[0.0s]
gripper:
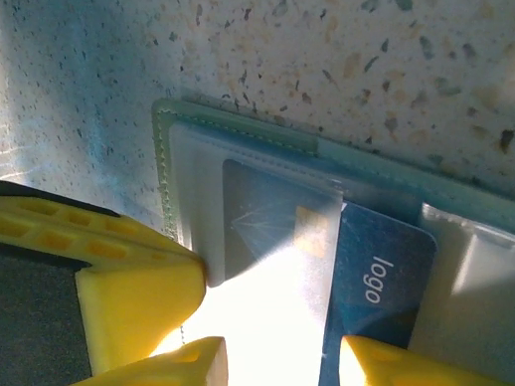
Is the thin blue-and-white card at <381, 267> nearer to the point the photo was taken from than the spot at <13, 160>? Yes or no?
yes
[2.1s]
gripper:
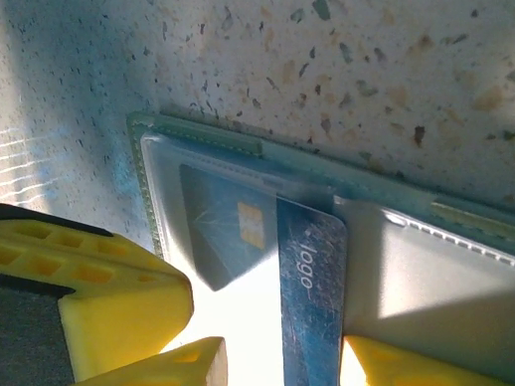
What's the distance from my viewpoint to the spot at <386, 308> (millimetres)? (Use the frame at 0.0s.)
The camera is 79 mm from the spot at <386, 308>.
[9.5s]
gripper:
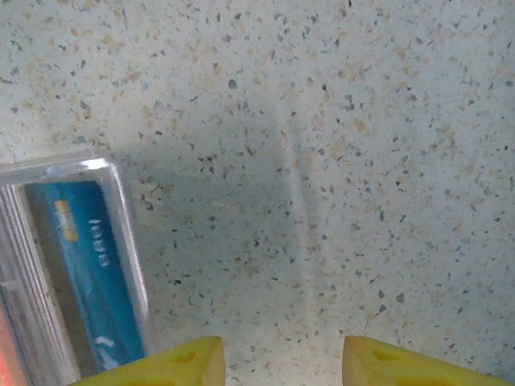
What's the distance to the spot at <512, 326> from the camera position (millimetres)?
Approximately 167 mm.
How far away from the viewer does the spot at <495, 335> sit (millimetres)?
Looks like 167 mm.
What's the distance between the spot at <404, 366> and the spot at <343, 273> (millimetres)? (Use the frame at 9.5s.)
The distance is about 87 mm.
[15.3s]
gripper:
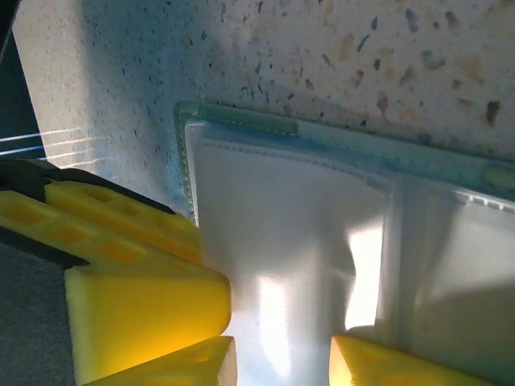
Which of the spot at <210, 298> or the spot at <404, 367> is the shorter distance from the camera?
Closer: the spot at <404, 367>
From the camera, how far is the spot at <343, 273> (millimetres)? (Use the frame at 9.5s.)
It's roughly 156 mm from the lens.
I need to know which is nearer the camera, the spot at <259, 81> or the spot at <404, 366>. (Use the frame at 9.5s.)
I'd say the spot at <404, 366>.
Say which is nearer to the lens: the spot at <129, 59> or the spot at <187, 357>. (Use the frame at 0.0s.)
The spot at <187, 357> is nearer the lens.
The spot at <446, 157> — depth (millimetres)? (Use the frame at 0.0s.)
69 mm or so.
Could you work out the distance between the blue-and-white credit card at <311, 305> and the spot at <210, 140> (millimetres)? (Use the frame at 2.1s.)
Straight line: 51 mm.
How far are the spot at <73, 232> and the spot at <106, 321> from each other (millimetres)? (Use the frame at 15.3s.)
~26 mm
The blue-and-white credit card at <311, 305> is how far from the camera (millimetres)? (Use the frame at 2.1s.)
Roughly 89 mm.
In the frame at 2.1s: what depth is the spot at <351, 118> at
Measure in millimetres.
76 mm from the camera.
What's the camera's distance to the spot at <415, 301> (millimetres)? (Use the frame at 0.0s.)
Approximately 75 mm.
